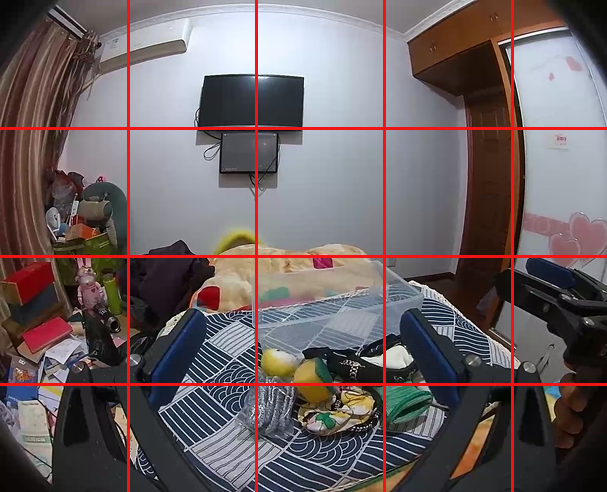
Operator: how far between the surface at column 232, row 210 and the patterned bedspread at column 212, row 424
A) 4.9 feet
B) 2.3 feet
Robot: A
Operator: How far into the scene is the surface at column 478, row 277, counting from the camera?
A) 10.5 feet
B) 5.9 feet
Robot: B
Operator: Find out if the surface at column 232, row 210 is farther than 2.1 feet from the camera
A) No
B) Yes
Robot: B
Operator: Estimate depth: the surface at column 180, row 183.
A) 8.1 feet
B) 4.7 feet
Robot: B
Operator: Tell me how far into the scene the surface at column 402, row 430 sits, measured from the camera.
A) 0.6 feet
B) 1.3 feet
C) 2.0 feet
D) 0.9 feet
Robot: A
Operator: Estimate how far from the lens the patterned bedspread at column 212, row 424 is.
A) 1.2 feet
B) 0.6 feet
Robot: B
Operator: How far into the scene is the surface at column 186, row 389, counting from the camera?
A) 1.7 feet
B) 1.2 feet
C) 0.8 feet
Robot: C
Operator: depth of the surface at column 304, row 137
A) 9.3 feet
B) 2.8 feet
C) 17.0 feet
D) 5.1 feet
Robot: D
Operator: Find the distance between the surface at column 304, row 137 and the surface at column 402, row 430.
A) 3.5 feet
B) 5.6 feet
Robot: B
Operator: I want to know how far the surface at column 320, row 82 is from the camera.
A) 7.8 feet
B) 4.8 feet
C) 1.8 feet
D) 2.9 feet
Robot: B
